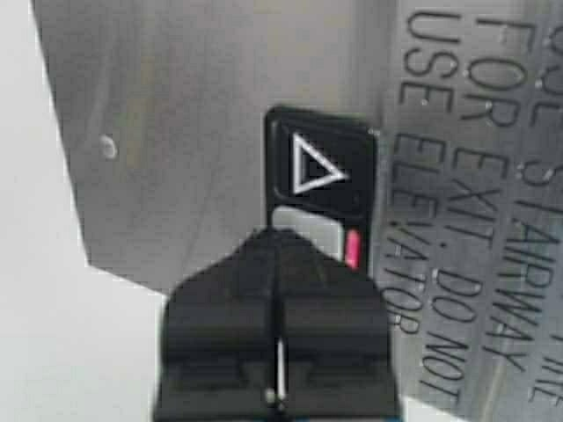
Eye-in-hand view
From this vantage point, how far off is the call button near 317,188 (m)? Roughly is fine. The call button near 317,188 sits about 0.17 metres away.
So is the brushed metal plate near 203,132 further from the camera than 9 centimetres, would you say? Yes
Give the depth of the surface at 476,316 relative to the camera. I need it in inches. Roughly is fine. Somewhere near 6 inches.
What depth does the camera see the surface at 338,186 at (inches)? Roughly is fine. Close to 7 inches.
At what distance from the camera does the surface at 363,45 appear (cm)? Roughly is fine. Depth: 15 centimetres.
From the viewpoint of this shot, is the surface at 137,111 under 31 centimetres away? Yes
